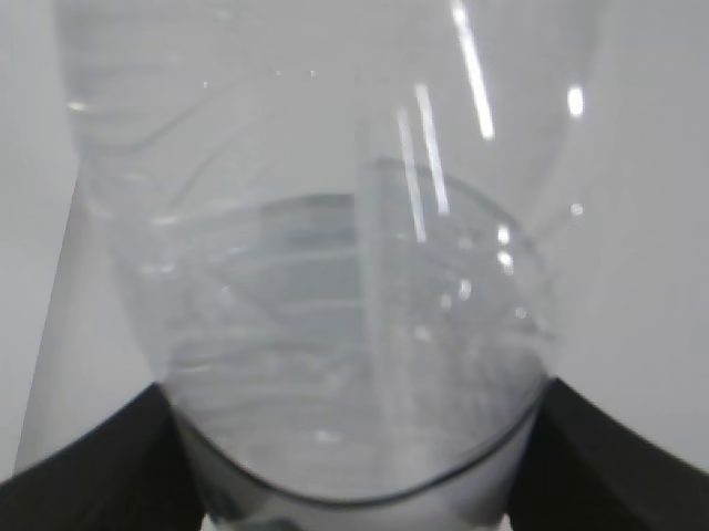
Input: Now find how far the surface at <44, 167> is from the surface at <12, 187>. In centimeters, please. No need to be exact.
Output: They're about 4 centimeters apart.
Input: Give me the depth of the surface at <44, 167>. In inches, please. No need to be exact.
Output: It's about 15 inches away.
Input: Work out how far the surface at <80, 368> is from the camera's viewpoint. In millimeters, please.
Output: It's 408 millimeters away.
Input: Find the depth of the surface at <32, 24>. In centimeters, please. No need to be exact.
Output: I'd estimate 38 centimeters.
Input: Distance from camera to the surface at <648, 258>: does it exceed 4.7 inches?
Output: Yes.
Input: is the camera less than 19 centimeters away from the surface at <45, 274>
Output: No.
